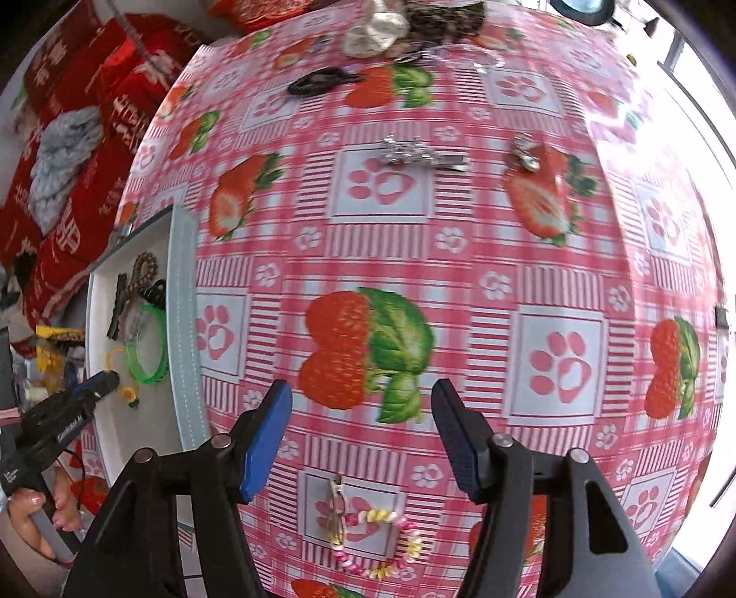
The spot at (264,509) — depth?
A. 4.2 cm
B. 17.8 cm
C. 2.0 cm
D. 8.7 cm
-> B
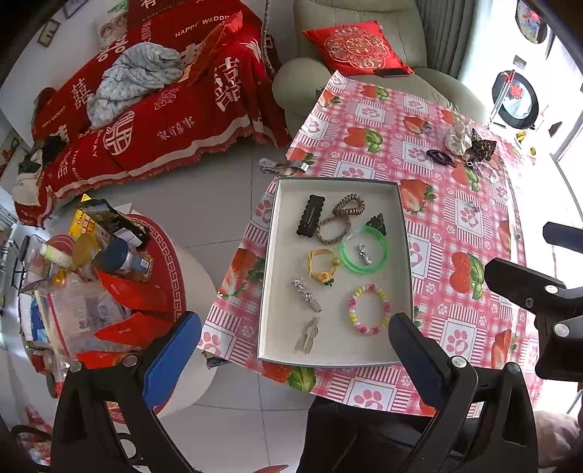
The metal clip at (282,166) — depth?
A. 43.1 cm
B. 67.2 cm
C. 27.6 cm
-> A
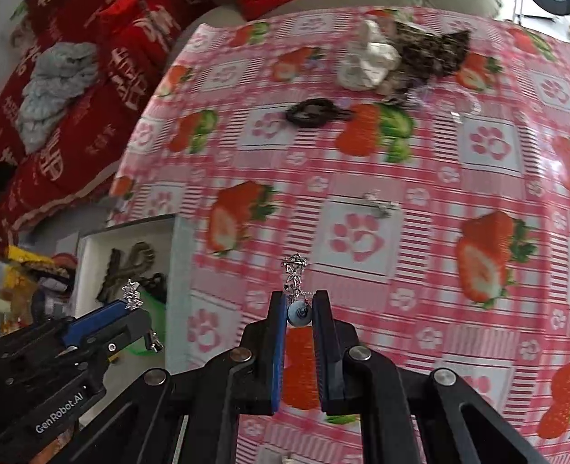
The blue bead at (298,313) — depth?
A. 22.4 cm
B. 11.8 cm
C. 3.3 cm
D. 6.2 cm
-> B
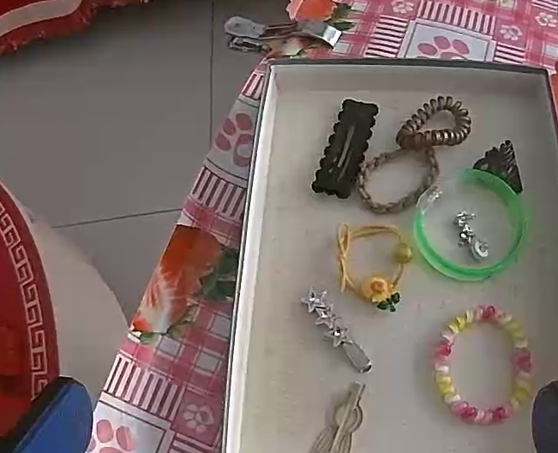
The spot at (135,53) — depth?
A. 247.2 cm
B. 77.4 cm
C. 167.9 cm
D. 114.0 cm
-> D
